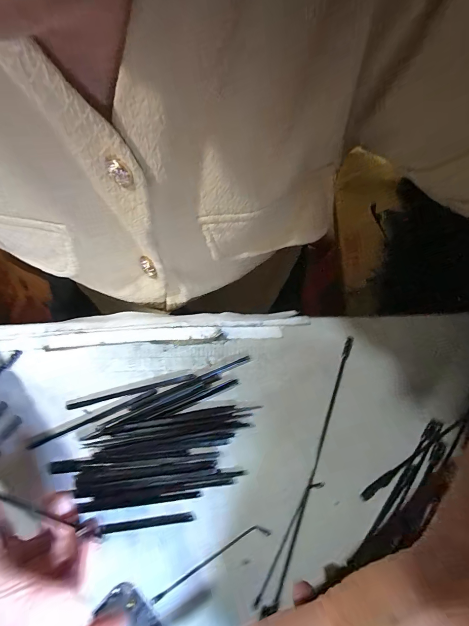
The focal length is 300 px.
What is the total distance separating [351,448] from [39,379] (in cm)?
24.5

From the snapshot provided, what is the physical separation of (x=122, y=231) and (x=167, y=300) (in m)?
0.07

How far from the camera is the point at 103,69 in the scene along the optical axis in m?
0.15

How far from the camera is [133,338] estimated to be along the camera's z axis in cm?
24.2

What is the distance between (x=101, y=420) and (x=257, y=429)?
0.12 metres

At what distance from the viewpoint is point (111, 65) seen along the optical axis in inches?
6.04

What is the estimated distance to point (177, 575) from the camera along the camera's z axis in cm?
20.3

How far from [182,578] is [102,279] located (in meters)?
0.22

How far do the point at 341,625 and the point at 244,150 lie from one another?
224mm

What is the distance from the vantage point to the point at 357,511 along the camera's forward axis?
20.5 cm

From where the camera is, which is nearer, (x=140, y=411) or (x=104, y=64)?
(x=104, y=64)

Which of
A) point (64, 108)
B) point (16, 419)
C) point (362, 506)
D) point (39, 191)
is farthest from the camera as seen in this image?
point (16, 419)

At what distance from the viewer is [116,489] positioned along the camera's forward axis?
0.699ft

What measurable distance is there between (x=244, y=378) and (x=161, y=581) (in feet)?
0.47

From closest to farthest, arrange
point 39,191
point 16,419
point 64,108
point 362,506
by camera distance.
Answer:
point 64,108 < point 39,191 < point 362,506 < point 16,419

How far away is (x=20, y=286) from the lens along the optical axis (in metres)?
0.62

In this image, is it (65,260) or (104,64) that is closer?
(104,64)

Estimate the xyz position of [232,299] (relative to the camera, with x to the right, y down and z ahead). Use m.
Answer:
(-0.002, -0.017, 0.383)

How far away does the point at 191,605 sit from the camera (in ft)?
0.65

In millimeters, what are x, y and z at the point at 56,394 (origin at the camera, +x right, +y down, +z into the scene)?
(-140, 64, 237)

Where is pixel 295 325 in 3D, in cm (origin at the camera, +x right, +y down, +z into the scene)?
(4.9, 1.0, 24.2)

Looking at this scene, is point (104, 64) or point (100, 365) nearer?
point (104, 64)

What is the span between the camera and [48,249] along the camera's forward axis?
0.21m
